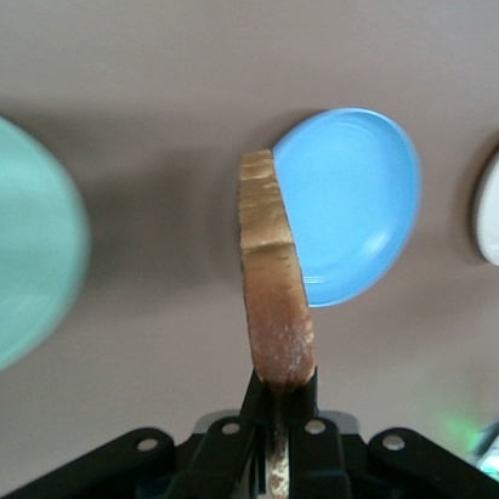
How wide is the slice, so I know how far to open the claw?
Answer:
0.018 meters
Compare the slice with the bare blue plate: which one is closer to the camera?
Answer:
the slice
